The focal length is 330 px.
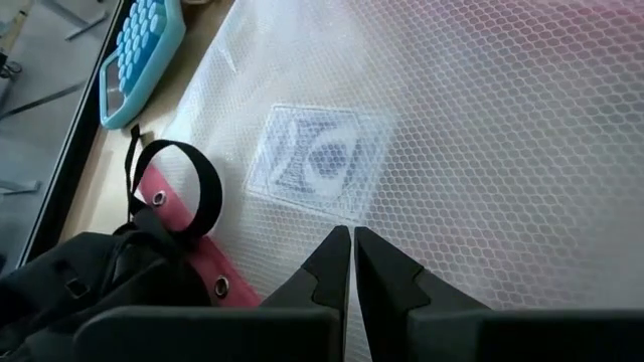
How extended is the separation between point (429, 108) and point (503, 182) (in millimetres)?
50

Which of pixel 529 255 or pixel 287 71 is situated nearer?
pixel 529 255

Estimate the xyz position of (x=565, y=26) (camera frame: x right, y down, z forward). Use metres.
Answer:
(0.102, -0.066, 0.136)

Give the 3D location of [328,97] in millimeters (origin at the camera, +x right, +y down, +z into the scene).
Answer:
(3, -52, 198)

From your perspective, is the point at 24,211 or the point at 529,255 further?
the point at 24,211

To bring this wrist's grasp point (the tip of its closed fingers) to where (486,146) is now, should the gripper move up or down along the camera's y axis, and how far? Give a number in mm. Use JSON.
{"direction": "up", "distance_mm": 35}

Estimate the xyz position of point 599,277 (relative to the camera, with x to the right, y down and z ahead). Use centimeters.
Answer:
(9.3, 3.2, 10.9)

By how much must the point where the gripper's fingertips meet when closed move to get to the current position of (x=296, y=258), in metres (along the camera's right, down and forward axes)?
(-0.025, 0.022, 0.065)

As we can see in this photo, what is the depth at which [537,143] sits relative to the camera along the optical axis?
0.425ft

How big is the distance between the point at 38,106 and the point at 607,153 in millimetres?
4070

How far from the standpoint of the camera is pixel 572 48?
0.132 metres

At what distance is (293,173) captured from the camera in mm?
194

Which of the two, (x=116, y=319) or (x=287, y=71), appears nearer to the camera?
(x=116, y=319)

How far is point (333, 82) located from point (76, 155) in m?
0.346

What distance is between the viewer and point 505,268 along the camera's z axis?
0.402 feet

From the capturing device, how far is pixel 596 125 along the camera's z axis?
0.121 m

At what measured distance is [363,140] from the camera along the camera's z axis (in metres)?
0.174

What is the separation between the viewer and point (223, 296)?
19.1 cm

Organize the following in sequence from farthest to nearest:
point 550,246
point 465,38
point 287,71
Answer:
1. point 287,71
2. point 465,38
3. point 550,246

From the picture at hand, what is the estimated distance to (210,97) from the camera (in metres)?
0.269

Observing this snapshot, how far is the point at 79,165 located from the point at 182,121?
0.185m

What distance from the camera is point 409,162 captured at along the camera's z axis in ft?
0.511

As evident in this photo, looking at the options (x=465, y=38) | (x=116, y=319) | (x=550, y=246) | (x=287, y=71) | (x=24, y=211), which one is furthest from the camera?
(x=24, y=211)

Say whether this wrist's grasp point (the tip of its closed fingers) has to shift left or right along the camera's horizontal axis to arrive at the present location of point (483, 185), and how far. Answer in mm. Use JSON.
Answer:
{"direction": "right", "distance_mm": 57}

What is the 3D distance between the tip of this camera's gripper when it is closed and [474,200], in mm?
60

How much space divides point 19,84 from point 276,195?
15.519 feet

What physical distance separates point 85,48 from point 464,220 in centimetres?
379.4
